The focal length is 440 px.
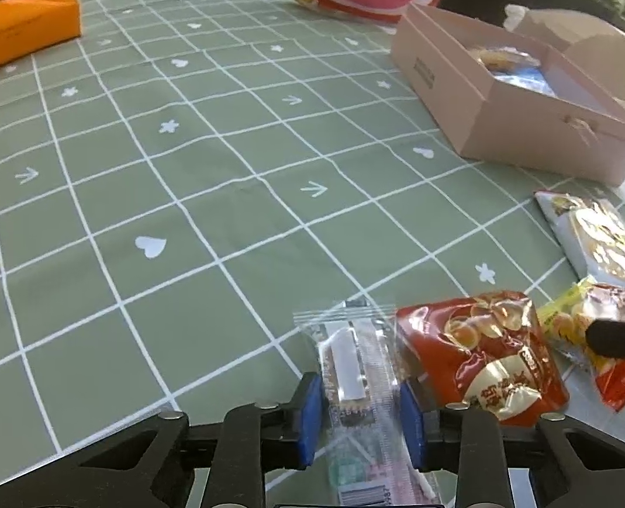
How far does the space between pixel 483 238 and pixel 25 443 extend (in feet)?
0.845

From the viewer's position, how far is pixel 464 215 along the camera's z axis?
260 millimetres

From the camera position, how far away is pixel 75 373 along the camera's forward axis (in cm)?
15.2

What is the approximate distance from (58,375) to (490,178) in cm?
29.2

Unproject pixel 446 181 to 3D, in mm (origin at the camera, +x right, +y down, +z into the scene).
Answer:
(89, -50, 283)

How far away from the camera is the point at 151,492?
6.3 cm

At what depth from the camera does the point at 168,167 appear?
244 millimetres

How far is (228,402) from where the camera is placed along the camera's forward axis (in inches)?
6.21

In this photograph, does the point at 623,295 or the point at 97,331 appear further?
the point at 623,295

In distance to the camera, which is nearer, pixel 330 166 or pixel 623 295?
pixel 623 295

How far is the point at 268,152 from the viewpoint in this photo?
0.269 metres

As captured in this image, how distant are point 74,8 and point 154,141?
23.8cm

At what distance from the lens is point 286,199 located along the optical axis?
0.241 metres

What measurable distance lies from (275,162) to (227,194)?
0.044 meters

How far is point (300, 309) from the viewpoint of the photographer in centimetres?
19.2

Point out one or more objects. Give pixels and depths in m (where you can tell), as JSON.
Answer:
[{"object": "red snack bag", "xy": [483, 355], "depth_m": 0.171}, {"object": "green checked tablecloth", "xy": [151, 159], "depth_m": 0.247}, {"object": "clear-wrapped wafer snack", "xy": [355, 363]}]

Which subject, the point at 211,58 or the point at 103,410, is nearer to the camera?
the point at 103,410

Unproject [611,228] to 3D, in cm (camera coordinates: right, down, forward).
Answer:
(21.3, -2.2, 26.3)
